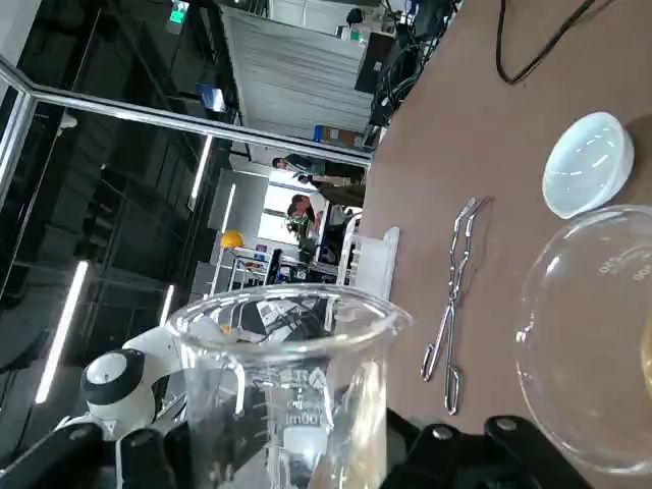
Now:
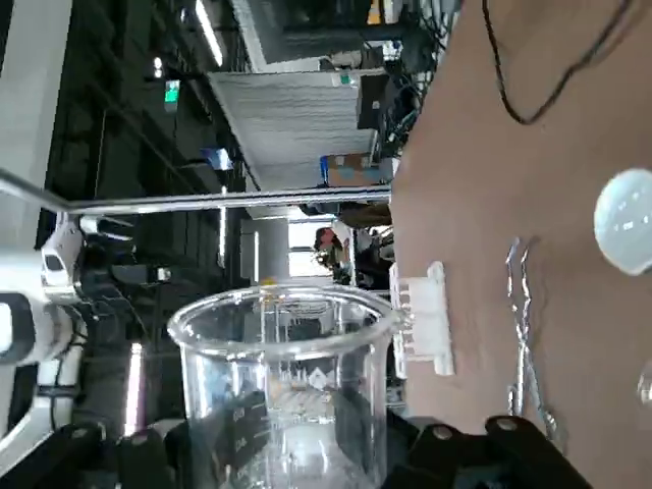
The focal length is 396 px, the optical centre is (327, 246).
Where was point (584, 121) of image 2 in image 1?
[564, 77]
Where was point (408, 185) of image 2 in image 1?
[388, 154]
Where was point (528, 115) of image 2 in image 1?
[514, 74]
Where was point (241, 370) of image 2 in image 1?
moved
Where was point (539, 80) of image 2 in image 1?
[534, 38]
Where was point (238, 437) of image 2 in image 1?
on the gripper
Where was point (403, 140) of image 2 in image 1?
[395, 106]
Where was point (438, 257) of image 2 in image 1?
[397, 223]
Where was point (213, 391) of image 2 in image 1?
moved
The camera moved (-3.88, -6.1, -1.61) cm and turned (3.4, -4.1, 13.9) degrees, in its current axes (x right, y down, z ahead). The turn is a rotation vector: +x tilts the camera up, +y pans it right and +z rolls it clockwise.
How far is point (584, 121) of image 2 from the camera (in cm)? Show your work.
In image 1: (564, 77)
Lens distortion: small
Without the rotation = (564, 77) rotated by (-3.4, 4.1, -13.9) degrees = (550, 42)
Shift in y = 42 − 121 = -79 px
Pixels from centre = 42 − 246 = -204 px
Depth = (focal length × move down − pixels from centre × move ahead) ÷ shift = (396 × (-6.1) − (-204) × (-1.61)) ÷ (-79) = (-2415.6 − 328.44) ÷ (-79) = -2744.04 ÷ (-79) = 34.7 cm
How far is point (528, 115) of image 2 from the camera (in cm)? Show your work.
In image 1: (514, 74)
Lens distortion: small
Without the rotation = (514, 74) rotated by (-3.4, 4.1, -13.9) degrees = (499, 53)
Shift in y = 53 − 115 = -62 px
Pixels from centre = 53 − 246 = -193 px
Depth = (focal length × move down − pixels from centre × move ahead) ÷ shift = (396 × (-6.1) − (-193) × (-1.61)) ÷ (-62) = (-2415.6 − 310.73) ÷ (-62) = -2726.33 ÷ (-62) = 44.0 cm
